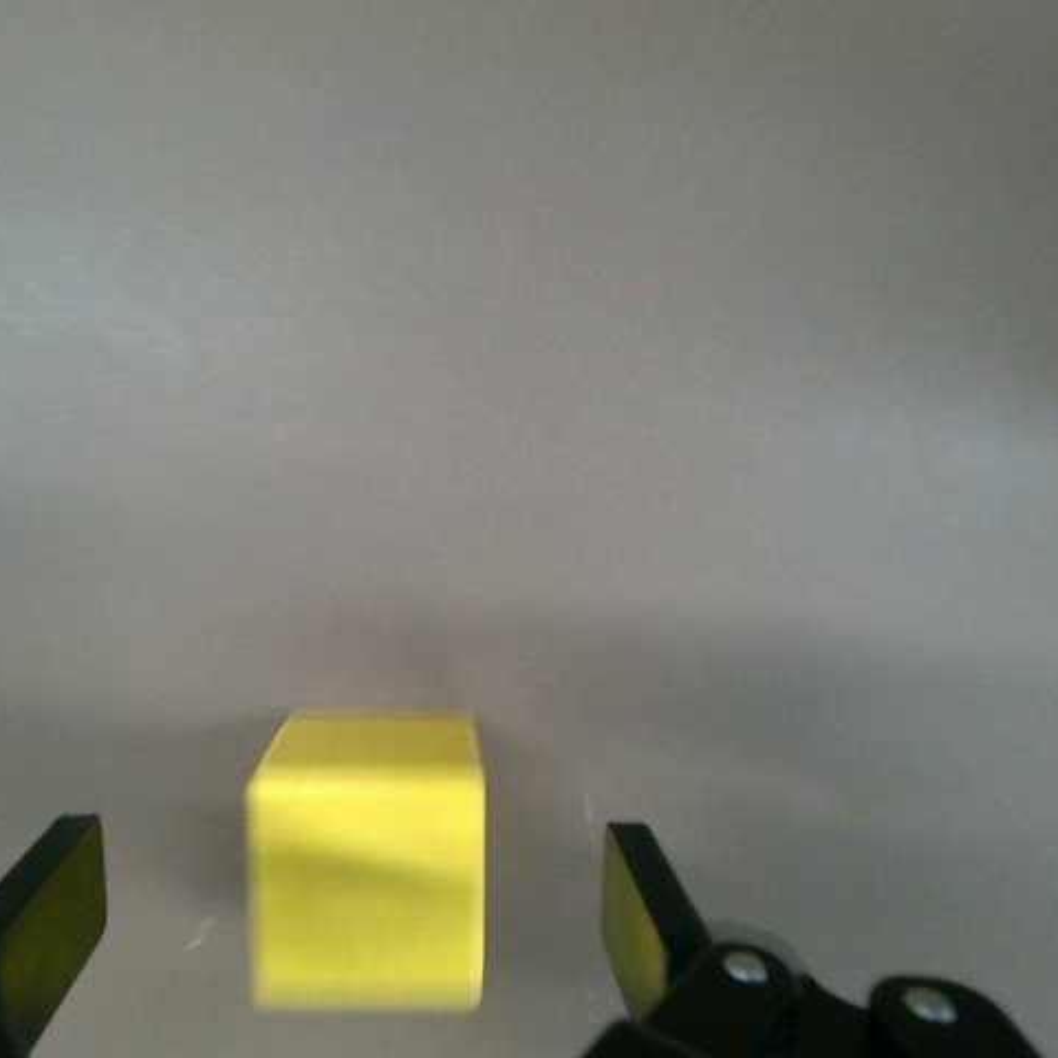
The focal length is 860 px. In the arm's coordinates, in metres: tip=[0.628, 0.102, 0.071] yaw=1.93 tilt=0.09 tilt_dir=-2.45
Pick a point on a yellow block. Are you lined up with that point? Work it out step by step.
Yellow block: at (364, 856)
Spot straight below the gripper: (368, 812)
Offset right in the image ≈ 0.000 m
Offset up in the image ≈ -0.009 m
Image right, in the arm's axes = (cos(yaw), sin(yaw)) = (cos(1.93), sin(1.93)) = (-0.352, 0.936)
Image up, in the arm's axes = (-sin(yaw), cos(yaw)) = (-0.936, -0.352)
Move = offset right × image right + offset up × image up = 0.000 × (-0.352, 0.936) + (-0.009) × (-0.936, -0.352) = (0.008, 0.003) m
Target = tip + move = (0.628, 0.102) + (0.008, 0.003) = (0.636, 0.105) m
Distance to move = √(0.008² + 0.003²) = 0.009 m
Lined up (within 0.02 m)? 0.009 < 0.02, so yes
